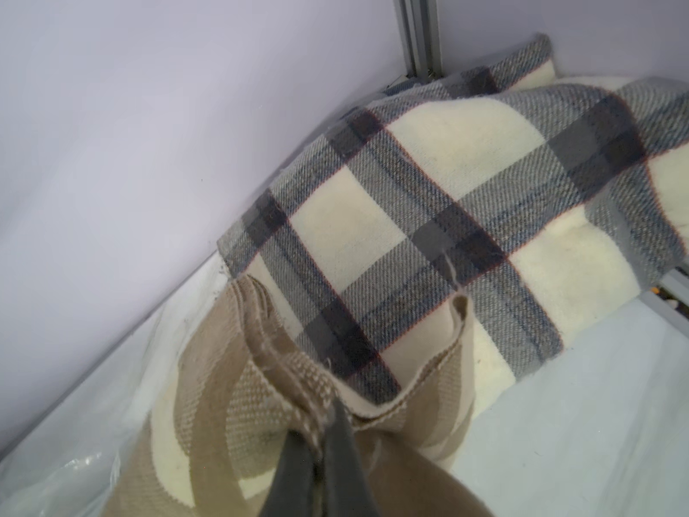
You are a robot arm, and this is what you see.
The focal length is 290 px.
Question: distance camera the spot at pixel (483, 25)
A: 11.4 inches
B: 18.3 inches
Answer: A

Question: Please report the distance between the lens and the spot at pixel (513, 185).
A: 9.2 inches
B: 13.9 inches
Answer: A

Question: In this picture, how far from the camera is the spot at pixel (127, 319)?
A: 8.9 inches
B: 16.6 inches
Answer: B

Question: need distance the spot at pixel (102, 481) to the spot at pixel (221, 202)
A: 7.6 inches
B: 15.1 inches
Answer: B

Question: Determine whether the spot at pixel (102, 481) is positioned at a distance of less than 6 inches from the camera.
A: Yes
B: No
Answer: B

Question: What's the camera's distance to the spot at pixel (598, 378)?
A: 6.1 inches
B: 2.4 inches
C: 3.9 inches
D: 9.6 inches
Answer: D

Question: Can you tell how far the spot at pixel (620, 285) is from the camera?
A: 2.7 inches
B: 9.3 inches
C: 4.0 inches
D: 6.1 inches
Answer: B

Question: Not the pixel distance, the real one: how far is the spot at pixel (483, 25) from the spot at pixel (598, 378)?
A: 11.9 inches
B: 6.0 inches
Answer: A

